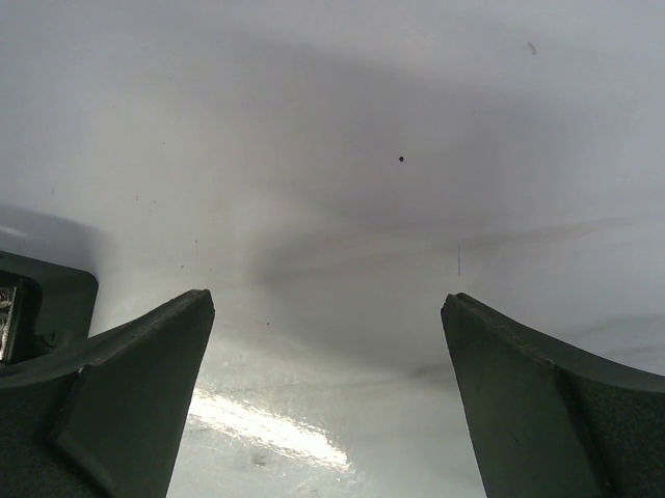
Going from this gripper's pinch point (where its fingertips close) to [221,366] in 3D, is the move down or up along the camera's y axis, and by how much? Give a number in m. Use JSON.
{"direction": "down", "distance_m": 0.031}

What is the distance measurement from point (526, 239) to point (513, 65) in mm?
71

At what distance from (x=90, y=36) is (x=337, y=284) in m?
0.152

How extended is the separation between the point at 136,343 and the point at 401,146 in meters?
0.122

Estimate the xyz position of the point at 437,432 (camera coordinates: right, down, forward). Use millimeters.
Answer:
(43, 75, 170)

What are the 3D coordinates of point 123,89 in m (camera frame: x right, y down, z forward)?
(-0.092, -0.070, 0.175)

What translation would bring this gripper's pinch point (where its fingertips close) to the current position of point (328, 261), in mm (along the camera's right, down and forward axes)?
(3, -14, 22)

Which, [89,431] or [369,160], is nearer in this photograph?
[89,431]

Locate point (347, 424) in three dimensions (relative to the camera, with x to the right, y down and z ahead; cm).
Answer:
(0.5, 7.3, 17.2)

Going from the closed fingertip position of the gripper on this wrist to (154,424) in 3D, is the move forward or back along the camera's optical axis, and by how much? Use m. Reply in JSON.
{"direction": "back", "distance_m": 0.044}

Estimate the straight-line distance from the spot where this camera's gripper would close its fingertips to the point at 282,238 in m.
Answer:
0.037

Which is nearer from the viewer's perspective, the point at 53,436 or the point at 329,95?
the point at 53,436

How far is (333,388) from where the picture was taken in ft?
0.563

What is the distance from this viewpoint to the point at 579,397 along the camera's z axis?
6.5 cm

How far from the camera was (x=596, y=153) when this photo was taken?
6.47 inches

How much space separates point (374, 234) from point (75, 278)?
12.2 centimetres

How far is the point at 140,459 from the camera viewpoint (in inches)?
3.89

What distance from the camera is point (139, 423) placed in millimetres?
98

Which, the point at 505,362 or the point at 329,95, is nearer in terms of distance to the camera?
the point at 505,362

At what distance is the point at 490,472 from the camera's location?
10.4cm

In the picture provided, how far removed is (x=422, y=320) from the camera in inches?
6.65

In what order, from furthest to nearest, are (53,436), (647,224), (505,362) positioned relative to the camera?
(647,224) → (505,362) → (53,436)

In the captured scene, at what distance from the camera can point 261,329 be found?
0.173 m

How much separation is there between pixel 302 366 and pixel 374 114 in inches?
4.32

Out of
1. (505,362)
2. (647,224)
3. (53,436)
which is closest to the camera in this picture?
(53,436)

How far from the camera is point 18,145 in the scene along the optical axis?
0.178 meters

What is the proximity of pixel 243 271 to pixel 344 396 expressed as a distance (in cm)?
6.8
